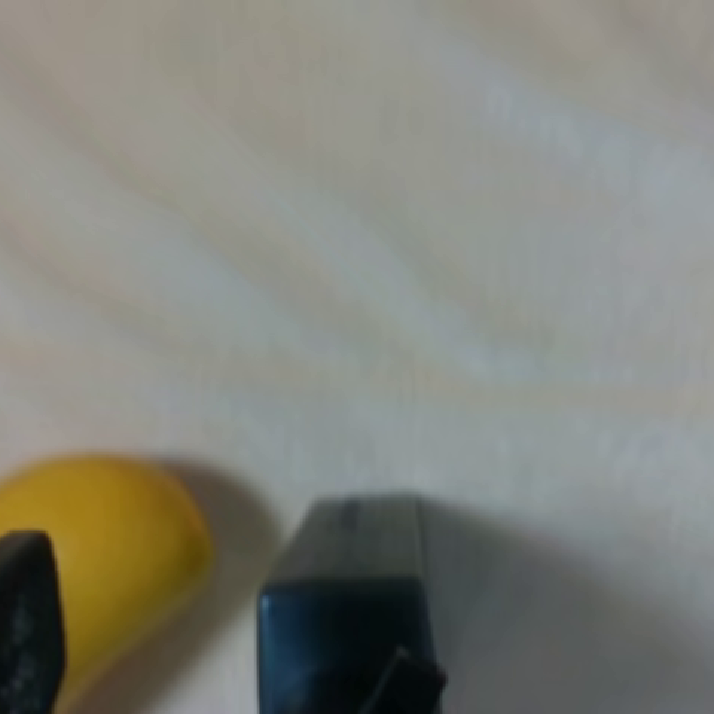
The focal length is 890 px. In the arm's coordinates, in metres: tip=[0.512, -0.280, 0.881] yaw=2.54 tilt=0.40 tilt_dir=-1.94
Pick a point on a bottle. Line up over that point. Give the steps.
Bottle: pixel (345, 594)
Going straight down, the gripper lands at: (431, 460)
Error right in the image: about -0.012 m
Error up in the image: about -0.011 m
Image right, in the arm's axes = (cos(yaw), sin(yaw)) = (cos(2.54), sin(2.54)) = (-0.824, 0.566)
Image up, in the arm's axes = (-sin(yaw), cos(yaw)) = (-0.566, -0.824)
Move = error right * image right + error up * image up = -0.012 * (-0.824, 0.566) + (-0.011) * (-0.566, -0.824) = (0.016, 0.002) m
Target = tip + move = (0.512, -0.280) + (0.016, 0.002) = (0.528, -0.278) m
Length of the move = sqrt(0.016^2 + 0.002^2) = 0.016 m
Lined up already (within 0.02 m)? 0.016 < 0.02, so yes
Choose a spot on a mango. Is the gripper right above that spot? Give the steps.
Mango: pixel (89, 551)
Going straight down, the gripper lands at: (431, 460)
Error right in the image: about -0.090 m
Error up in the image: about -0.019 m
Image right, in the arm's axes = (cos(yaw), sin(yaw)) = (cos(2.54), sin(2.54)) = (-0.824, 0.566)
Image up, in the arm's axes = (-sin(yaw), cos(yaw)) = (-0.566, -0.824)
Move = error right * image right + error up * image up = -0.090 * (-0.824, 0.566) + (-0.019) * (-0.566, -0.824) = (0.085, -0.035) m
Target = tip + move = (0.512, -0.280) + (0.085, -0.035) = (0.597, -0.315) m
Length of the move = sqrt(0.085^2 + (-0.035)^2) = 0.092 m
Lined up (within 0.02 m)? 0.092 >= 0.02, so no
